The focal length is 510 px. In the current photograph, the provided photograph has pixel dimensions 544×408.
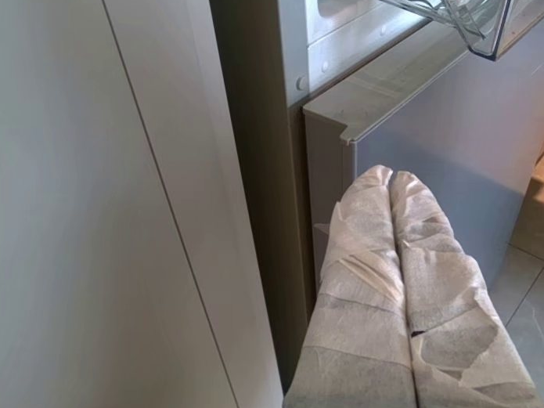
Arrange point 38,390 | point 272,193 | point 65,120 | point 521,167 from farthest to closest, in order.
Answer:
point 521,167 → point 272,193 → point 38,390 → point 65,120

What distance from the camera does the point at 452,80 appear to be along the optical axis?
428 mm

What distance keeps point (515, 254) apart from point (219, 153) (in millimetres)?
1072

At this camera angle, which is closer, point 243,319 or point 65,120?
point 65,120

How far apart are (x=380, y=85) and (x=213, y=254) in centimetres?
18.5

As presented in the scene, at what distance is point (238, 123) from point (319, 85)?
69mm

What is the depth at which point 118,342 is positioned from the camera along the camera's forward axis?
37.1cm

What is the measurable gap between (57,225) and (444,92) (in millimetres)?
314

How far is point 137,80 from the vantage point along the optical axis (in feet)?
0.95

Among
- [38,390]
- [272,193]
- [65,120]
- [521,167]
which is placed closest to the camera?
[65,120]

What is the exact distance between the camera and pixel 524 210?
131.2cm

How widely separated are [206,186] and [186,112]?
0.06 meters

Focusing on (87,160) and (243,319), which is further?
(243,319)

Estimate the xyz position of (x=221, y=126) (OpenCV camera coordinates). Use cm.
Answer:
(-3.4, -5.3, 35.8)

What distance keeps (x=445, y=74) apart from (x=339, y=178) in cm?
13.7

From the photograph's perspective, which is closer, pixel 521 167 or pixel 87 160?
pixel 87 160

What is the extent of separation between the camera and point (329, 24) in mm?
377

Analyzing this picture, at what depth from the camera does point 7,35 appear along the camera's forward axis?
23.3 centimetres

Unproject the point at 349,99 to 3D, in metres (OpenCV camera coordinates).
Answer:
(0.057, -0.078, 0.377)

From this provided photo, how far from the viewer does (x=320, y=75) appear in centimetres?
38.7

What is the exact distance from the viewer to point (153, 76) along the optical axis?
0.30 meters

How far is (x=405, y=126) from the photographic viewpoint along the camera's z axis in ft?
1.28

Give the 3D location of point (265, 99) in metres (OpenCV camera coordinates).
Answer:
(-0.004, -0.075, 0.373)
